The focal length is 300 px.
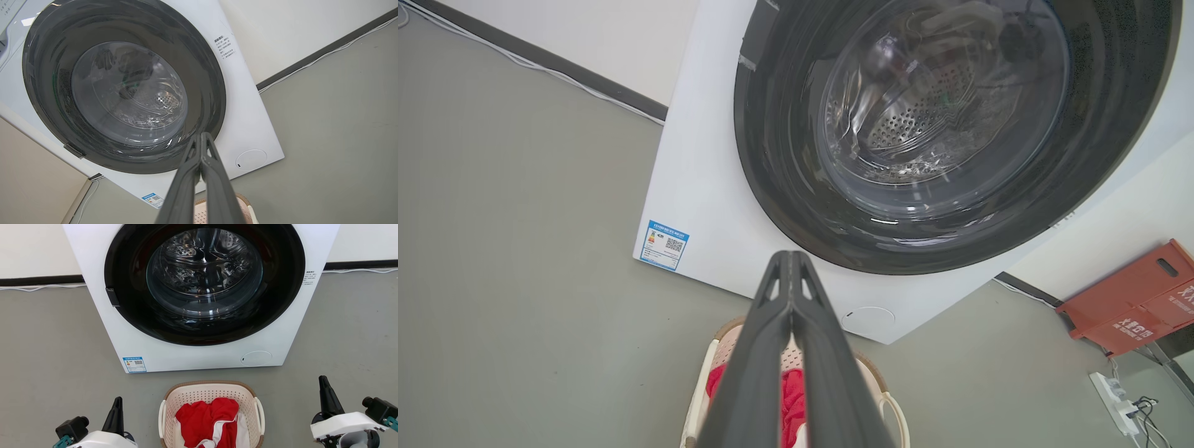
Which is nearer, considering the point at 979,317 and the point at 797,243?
the point at 797,243

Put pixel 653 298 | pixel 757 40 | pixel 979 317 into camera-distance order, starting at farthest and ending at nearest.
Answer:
pixel 979 317 → pixel 653 298 → pixel 757 40

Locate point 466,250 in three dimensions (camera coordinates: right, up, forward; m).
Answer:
(-0.503, -0.023, 0.447)

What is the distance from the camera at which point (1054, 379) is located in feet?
3.519

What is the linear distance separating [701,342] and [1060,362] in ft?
4.699

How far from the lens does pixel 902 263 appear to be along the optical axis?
515mm

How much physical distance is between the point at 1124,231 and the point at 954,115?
55.13 inches

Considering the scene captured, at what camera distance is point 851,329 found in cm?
67.8

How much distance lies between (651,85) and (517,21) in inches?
15.49

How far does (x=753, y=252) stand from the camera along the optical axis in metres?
0.539

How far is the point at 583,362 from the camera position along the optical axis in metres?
0.434

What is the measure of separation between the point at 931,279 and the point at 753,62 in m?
0.475

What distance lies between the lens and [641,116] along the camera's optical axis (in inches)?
34.85

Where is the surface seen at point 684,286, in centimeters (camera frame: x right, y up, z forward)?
(-21.5, -9.9, 59.4)

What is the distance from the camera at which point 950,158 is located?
46.2cm

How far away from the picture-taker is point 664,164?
0.426 m

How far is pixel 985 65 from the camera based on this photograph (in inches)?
14.51

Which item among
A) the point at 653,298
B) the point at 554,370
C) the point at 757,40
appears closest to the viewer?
the point at 757,40

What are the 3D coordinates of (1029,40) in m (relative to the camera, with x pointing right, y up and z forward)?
(0.268, 0.223, 0.334)

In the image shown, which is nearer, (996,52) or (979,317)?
(996,52)

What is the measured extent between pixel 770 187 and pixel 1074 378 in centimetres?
152.7

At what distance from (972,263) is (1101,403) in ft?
4.227

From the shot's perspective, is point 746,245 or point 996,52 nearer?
point 996,52
